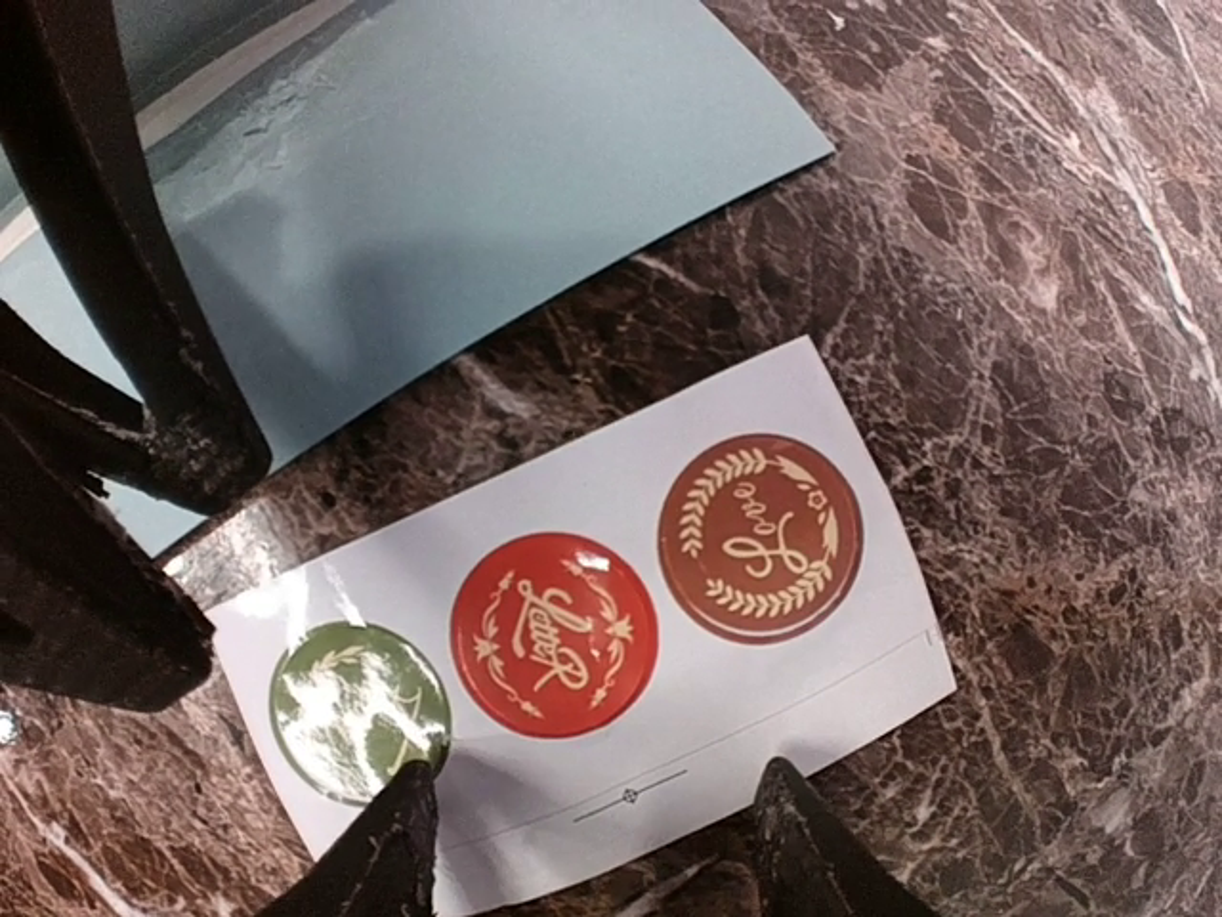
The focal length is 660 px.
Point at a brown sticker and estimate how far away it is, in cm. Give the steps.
Pixel: (760, 543)
Edges: (687, 610), (832, 466)
Span in the image = √((832 − 687)² + (610 − 466)²) = 204 px
Physical span ≈ 3.3 cm
Distance from the camera = focal length × physical span ÷ span in the image = 660 × 3.3 ÷ 204 = 10.7 cm
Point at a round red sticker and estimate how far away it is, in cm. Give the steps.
Pixel: (554, 625)
Edges: (518, 539), (590, 730)
Span in the image = √((590 − 518)² + (730 − 539)²) = 204 px
Physical span ≈ 3.2 cm
Distance from the camera = focal length × physical span ÷ span in the image = 660 × 3.2 ÷ 204 = 10.4 cm
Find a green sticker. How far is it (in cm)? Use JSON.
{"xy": [358, 698], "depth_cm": 9.8}
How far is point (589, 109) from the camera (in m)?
0.110
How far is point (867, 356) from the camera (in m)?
0.105
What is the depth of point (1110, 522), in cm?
10.0
